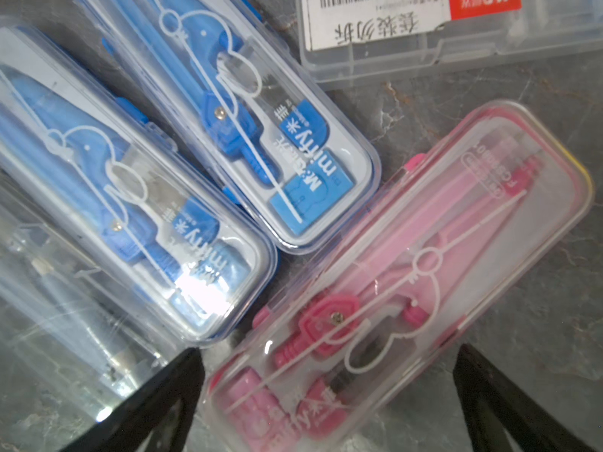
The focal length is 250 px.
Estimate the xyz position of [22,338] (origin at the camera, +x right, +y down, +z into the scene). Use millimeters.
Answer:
(-130, 49, 134)

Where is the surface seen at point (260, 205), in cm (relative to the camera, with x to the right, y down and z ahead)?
(-1.5, -0.7, 9.8)

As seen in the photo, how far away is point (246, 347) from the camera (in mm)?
100

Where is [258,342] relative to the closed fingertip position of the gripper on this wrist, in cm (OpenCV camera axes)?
(-2.5, -0.8, 0.3)

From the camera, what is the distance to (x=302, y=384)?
9.4cm

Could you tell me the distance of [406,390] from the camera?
0.101 m

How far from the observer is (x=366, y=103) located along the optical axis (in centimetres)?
10.5

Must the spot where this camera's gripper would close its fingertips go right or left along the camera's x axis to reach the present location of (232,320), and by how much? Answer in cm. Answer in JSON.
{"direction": "left", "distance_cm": 3.6}

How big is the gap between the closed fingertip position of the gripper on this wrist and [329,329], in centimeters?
1.4

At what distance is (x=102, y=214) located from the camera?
112mm

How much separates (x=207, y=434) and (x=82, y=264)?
9.2 cm

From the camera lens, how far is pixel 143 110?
12.3cm

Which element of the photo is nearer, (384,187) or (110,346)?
(384,187)

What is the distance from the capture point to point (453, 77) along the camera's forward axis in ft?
0.322

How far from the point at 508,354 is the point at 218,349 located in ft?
0.391

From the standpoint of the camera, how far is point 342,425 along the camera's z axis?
0.092m

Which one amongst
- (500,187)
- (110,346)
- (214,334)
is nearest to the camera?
(500,187)

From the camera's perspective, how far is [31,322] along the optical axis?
133 millimetres

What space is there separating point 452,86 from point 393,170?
1.58 inches

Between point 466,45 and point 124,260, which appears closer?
point 466,45

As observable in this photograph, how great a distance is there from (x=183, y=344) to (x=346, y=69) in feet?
0.416

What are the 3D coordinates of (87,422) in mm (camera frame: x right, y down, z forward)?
(-97, 84, 128)

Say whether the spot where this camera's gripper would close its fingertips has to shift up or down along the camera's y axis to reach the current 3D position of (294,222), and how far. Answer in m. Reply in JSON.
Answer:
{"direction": "up", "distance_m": 0.050}

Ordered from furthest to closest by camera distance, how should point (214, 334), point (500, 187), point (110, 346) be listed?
point (110, 346) > point (214, 334) > point (500, 187)

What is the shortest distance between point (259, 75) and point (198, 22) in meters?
0.032

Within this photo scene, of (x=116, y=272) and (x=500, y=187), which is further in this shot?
(x=116, y=272)

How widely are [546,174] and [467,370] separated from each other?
6.9 cm
